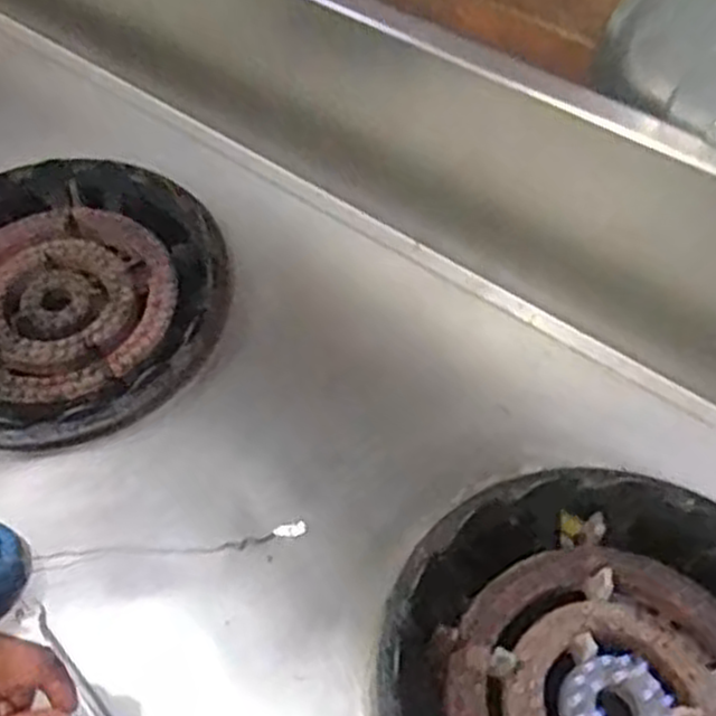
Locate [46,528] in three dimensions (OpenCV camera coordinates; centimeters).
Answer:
(-24.7, 13.6, 67.2)

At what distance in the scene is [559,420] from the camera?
744mm

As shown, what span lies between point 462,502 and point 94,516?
0.294m

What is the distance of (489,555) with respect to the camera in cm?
69.6

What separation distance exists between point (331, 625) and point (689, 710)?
256mm

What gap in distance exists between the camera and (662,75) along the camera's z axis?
68.0cm

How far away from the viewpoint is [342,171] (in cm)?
119.8

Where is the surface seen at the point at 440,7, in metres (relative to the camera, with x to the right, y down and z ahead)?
(0.074, -0.319, 0.792)

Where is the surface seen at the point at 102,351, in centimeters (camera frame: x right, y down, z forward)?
(-23.6, -0.5, 78.2)

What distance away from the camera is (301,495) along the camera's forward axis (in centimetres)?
70.3

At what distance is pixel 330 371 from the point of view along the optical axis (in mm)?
748

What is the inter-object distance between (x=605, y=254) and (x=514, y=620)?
360mm

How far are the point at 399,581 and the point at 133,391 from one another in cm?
27.4

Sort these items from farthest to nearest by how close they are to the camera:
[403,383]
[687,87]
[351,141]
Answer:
1. [351,141]
2. [403,383]
3. [687,87]

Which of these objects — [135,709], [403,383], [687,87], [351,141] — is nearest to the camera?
[135,709]

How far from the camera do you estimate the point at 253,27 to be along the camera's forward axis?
44.41 inches

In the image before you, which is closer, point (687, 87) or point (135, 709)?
point (135, 709)

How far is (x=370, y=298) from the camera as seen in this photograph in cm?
77.2

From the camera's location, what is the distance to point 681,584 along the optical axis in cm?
70.7

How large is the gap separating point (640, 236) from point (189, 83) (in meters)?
0.732

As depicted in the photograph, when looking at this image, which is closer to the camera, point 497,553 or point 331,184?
point 497,553

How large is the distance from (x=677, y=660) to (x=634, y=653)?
0.101 feet

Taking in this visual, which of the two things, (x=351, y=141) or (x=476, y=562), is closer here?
(x=476, y=562)
